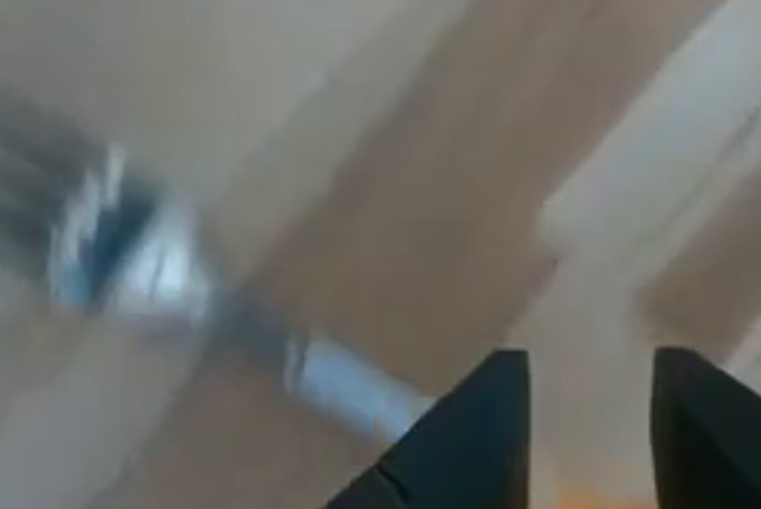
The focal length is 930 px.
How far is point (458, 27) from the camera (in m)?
0.169
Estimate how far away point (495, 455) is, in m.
0.076
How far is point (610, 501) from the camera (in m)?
0.165
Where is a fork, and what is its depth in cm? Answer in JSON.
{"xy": [35, 185], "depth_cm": 16.0}
